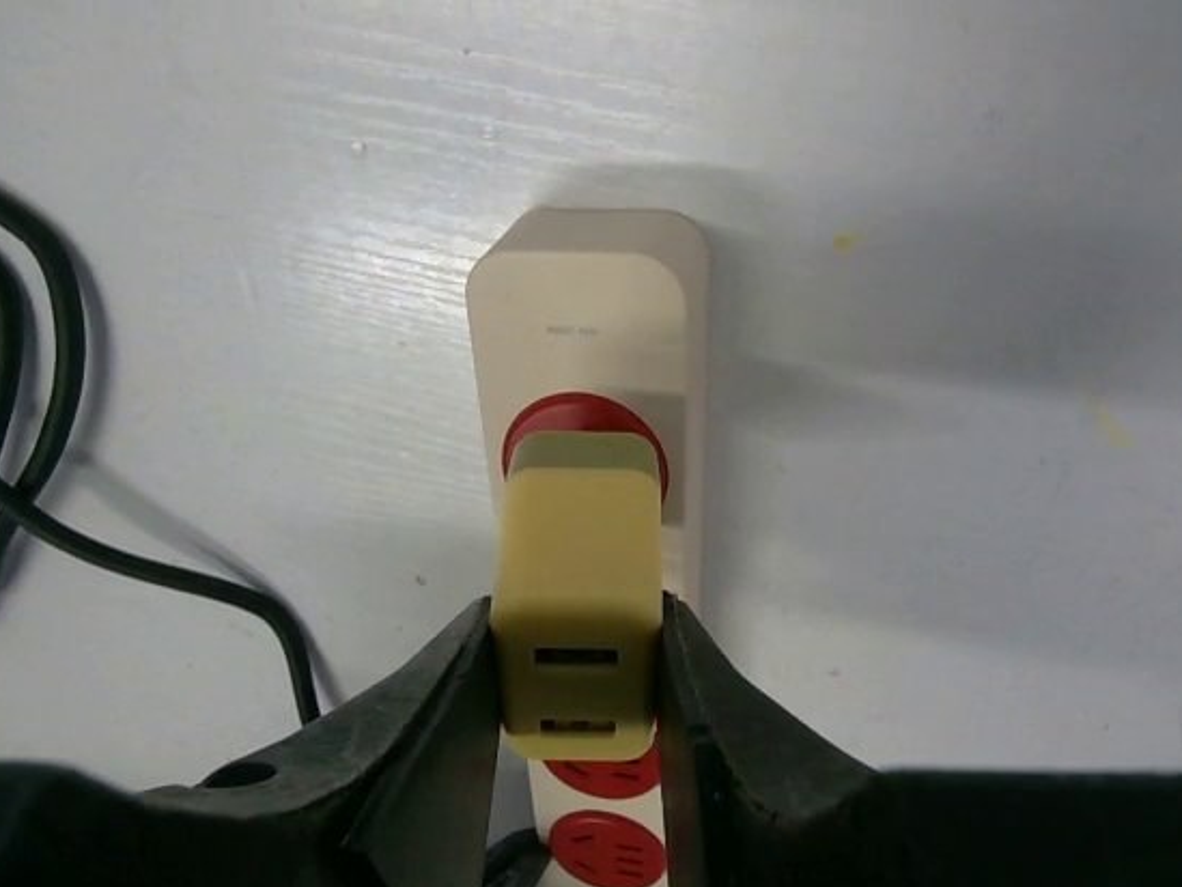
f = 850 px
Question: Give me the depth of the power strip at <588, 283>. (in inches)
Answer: It's 6.4 in away.

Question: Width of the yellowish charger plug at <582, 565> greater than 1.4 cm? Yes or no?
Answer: yes

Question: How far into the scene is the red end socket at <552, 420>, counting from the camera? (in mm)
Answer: It's roughly 172 mm from the lens.

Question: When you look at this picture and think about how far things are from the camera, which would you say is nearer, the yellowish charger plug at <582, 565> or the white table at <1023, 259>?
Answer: The yellowish charger plug, it seems.

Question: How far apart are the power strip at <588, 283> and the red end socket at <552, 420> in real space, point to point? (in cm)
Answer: I'd say 2.8 cm.

